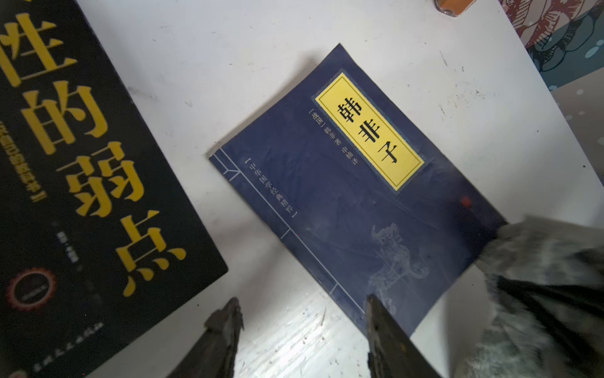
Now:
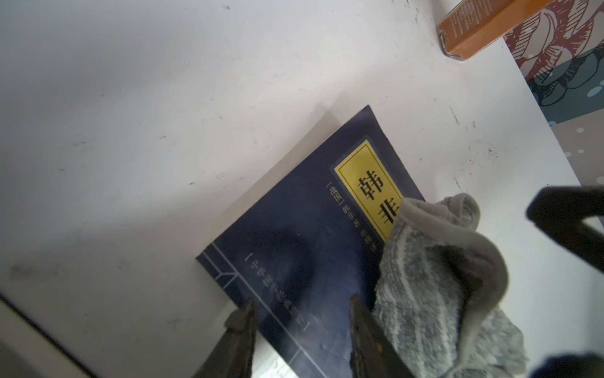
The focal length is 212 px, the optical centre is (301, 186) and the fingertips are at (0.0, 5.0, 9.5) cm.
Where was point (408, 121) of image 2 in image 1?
[398, 55]
